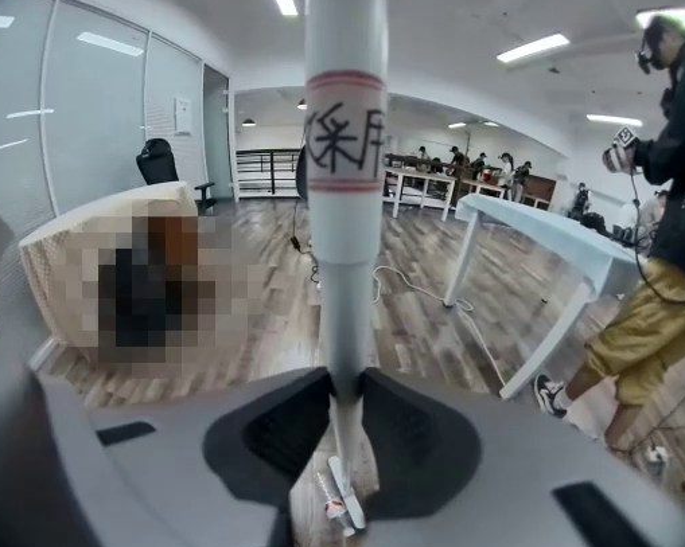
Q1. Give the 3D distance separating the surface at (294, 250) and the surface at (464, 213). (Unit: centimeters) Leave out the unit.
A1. 146.8

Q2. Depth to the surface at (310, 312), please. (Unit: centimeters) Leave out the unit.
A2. 120.1

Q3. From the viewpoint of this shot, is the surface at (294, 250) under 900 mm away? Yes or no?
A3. No.

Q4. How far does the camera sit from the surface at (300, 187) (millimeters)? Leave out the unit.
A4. 1415

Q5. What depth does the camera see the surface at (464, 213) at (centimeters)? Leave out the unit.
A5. 101.9

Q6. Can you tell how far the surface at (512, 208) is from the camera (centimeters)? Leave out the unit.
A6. 70.9

